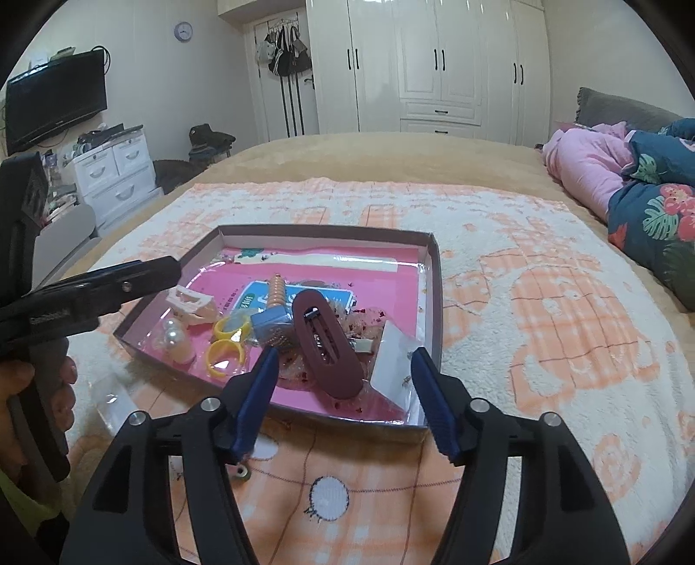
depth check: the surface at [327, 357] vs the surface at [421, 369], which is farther The more distant is the surface at [327, 357].
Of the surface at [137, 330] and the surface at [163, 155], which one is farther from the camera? Looks like the surface at [163, 155].
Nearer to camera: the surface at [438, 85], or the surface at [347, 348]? That would be the surface at [347, 348].
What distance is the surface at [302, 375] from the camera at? I'd say 193 mm.
